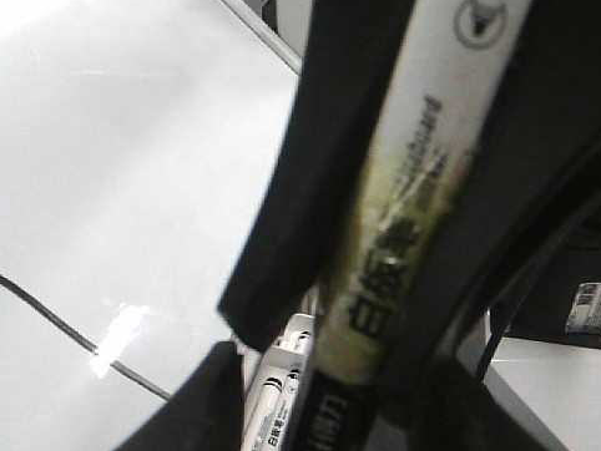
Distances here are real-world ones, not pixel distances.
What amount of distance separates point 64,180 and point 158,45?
13.4cm

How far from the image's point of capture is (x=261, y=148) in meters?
0.41

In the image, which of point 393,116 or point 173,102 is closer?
point 393,116

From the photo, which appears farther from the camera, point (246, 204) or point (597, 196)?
point (246, 204)

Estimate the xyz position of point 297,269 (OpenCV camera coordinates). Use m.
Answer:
(-0.001, 0.007, 0.103)

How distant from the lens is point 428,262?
0.312ft

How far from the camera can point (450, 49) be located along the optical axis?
0.09 meters

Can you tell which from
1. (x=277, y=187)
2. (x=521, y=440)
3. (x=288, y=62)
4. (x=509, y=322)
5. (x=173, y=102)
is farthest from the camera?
(x=288, y=62)

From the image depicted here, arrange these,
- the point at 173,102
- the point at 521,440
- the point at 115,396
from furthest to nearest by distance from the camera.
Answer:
the point at 173,102, the point at 115,396, the point at 521,440

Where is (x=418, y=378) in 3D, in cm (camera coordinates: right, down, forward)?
(1.9, 2.4, 9.7)

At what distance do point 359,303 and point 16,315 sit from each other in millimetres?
195

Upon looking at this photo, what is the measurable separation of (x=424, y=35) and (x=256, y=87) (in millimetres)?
366

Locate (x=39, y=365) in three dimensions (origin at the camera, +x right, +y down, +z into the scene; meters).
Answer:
(-0.100, 0.054, 0.246)

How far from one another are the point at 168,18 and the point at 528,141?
36.1cm

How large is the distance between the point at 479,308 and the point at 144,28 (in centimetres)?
33.9

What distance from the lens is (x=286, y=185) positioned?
10.1 centimetres

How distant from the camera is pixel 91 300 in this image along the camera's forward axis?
0.27 metres

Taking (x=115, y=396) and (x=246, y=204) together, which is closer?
(x=115, y=396)

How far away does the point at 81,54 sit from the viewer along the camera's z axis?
1.114 ft

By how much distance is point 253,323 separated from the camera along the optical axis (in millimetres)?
104

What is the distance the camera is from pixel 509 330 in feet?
1.45

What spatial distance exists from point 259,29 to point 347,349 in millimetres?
428

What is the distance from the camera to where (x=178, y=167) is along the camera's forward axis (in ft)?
1.15
